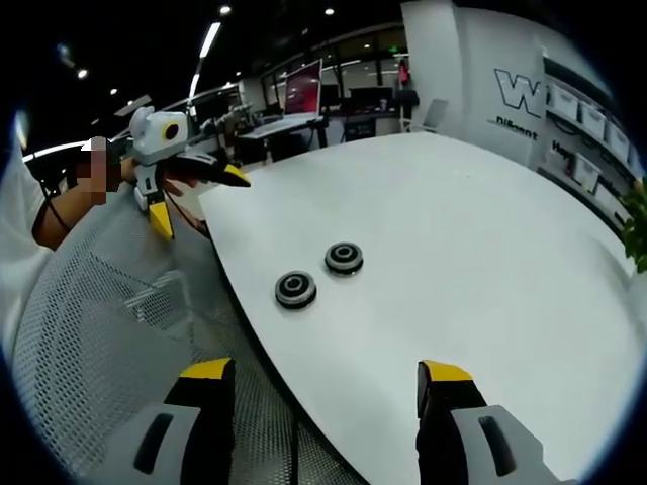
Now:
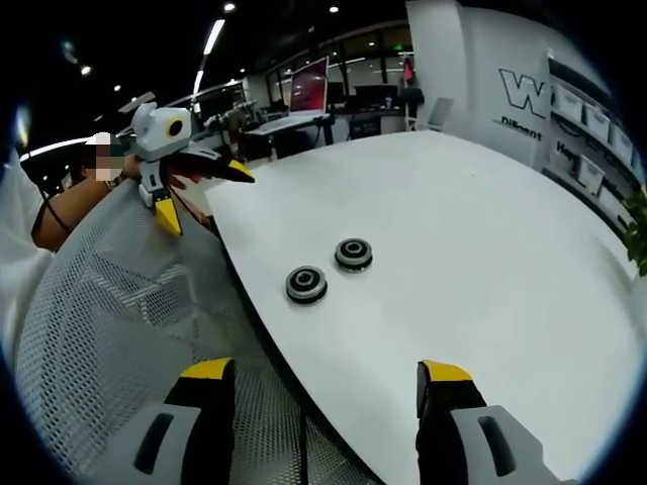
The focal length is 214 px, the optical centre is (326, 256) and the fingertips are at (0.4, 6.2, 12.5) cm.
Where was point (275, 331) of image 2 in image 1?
[265, 338]
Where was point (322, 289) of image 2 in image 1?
[311, 294]
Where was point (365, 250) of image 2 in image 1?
[355, 253]
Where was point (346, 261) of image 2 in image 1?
[336, 265]
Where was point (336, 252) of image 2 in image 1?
[326, 256]
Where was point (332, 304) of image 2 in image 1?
[322, 309]
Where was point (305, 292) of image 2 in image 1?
[294, 297]
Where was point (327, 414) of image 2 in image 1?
[316, 422]
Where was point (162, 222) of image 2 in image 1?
[155, 226]
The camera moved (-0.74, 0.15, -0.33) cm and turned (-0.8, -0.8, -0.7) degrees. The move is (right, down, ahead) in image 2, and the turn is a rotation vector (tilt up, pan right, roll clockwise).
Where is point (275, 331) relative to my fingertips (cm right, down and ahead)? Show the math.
Same point in image 1: (265, 338)
Lens distortion: small
With the camera's turn undone = (265, 338) rotated by (0.8, 0.8, 0.7) degrees = (268, 334)
Parallax in x = 268 − 275 = -7 px, too small to triangulate
Depth by eye ≈ 19.9 cm
Right of the camera ≈ -5.0 cm
Down from the camera ≈ 7.5 cm
Offset = (right, down, depth) − fingertips = (-5.0, 7.5, 19.9) − (0.4, 6.2, 12.5) = (-5.4, 1.3, 7.4) cm
Would the fingertips close on that exact spot? no
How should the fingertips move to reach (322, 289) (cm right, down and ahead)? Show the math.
Same point in image 1: (311, 294)
Lens distortion: small
With the camera's turn undone = (311, 294) rotated by (0.8, 0.8, 0.7) degrees = (314, 291)
Parallax in x = 314 − 322 = -8 px, too small to triangulate
Depth by eye ≈ 21.6 cm
Right of the camera = (x − centre x) × depth / focal length = (322 − 326) × 21.6 / 214 = -0.4 cm
Down from the camera = (y − centre y) × depth / focal length = (289 − 256) × 21.6 / 214 = 3.3 cm
Offset = (right, down, depth) − fingertips = (-0.4, 3.3, 21.6) − (0.4, 6.2, 12.5) = (-0.8, -2.9, 9.1) cm
Would the fingertips close on that exact spot? no
